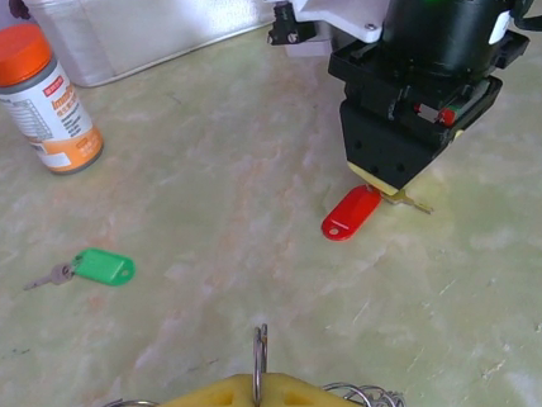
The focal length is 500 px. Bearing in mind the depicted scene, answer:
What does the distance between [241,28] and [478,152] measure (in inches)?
10.75

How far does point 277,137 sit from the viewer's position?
38.9 cm

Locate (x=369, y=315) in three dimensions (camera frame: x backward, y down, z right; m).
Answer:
(-0.273, 0.061, 0.054)

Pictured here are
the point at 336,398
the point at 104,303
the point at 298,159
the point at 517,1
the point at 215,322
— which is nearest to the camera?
the point at 336,398

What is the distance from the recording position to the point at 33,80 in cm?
34.4

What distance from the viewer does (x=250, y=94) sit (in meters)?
0.434

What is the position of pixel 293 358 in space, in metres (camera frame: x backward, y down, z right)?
(-0.265, 0.083, 0.012)

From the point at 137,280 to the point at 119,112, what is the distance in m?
0.198

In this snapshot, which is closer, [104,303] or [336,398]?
[336,398]

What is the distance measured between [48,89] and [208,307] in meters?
0.199

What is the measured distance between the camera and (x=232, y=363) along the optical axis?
0.269 meters

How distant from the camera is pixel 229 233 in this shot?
0.332 metres

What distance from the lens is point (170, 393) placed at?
0.263 meters

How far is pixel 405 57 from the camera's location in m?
0.240

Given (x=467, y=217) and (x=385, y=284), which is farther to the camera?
(x=467, y=217)

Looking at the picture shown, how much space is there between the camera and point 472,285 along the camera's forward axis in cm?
27.4

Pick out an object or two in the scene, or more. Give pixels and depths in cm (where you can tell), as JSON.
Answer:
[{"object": "green-tagged key", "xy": [104, 265], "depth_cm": 32.6}, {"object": "thin metal keyring", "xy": [258, 356]}, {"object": "silver key blade", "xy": [55, 277], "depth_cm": 33.2}]

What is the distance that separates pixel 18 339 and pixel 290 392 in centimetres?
28.1
